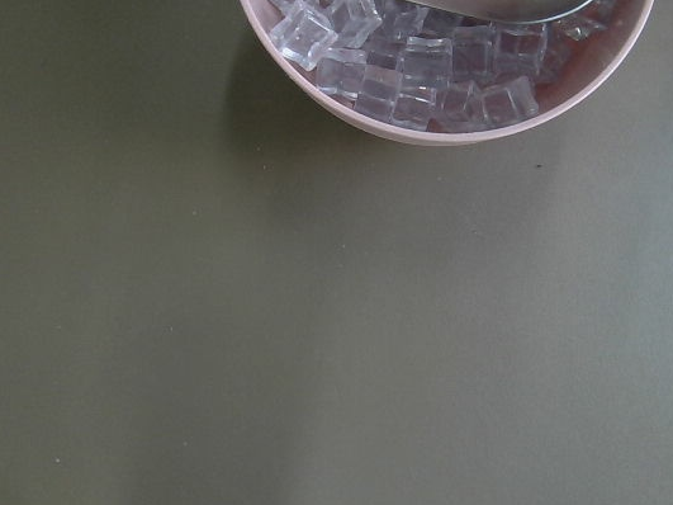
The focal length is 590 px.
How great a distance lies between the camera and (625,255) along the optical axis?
34.2 cm

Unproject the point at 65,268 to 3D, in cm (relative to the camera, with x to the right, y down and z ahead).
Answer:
(-15.6, 0.9, 34.4)

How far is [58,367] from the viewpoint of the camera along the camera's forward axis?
34.0 cm

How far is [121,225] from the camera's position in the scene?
346 mm

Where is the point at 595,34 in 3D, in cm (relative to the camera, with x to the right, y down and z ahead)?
(13.1, -11.0, 28.8)

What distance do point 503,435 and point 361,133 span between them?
0.194 metres

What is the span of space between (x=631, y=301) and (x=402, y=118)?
0.176m

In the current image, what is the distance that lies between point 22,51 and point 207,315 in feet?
0.639

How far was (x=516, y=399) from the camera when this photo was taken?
33.7 cm

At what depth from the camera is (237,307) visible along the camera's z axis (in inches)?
13.46

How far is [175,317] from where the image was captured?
342mm

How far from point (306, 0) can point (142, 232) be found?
16.0 cm

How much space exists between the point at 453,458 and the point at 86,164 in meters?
0.272

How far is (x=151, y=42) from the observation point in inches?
13.94

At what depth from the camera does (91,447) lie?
33.7 cm

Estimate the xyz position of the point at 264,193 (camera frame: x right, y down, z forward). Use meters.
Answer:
(-0.043, -0.035, 0.347)

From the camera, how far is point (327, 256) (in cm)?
34.4

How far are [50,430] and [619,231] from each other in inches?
13.68
